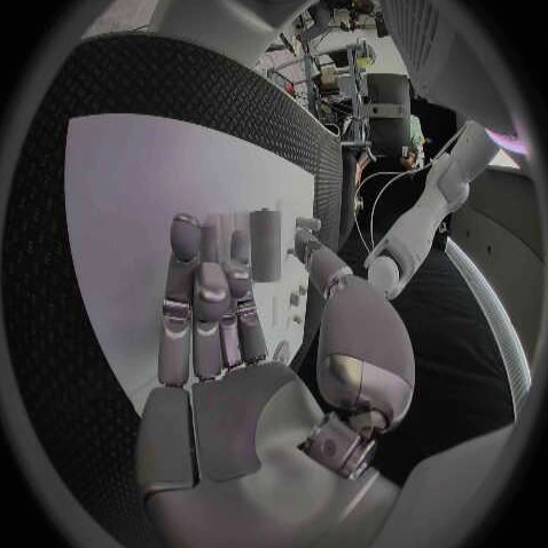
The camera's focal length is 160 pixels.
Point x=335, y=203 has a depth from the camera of 0.52 m.
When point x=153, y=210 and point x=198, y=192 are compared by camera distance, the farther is point x=198, y=192.
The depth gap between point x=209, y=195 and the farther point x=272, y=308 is 0.13 m.
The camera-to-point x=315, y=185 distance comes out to 0.34 m.
